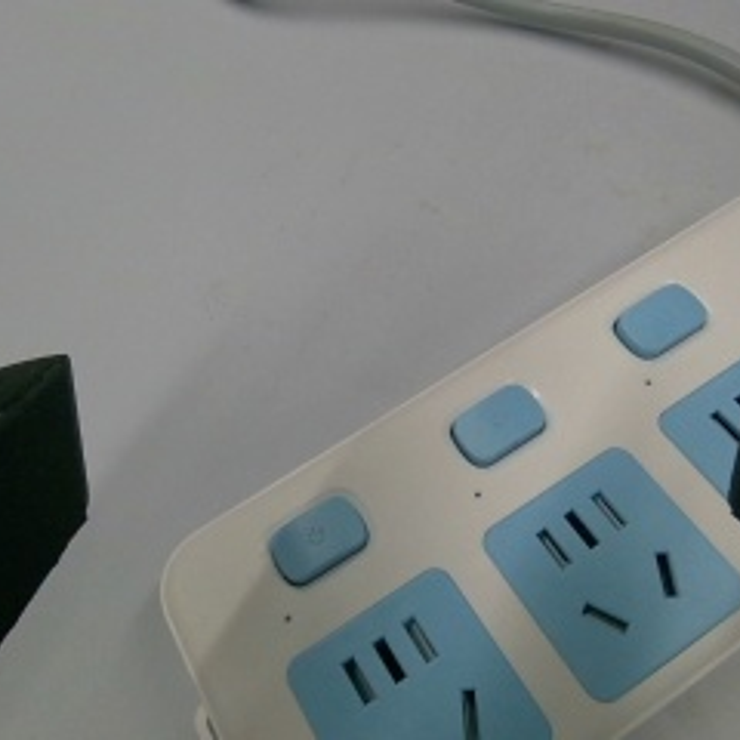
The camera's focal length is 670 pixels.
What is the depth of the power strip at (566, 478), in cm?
11.8
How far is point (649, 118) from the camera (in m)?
0.20
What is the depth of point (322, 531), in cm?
12.6
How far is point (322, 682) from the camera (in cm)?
11.5
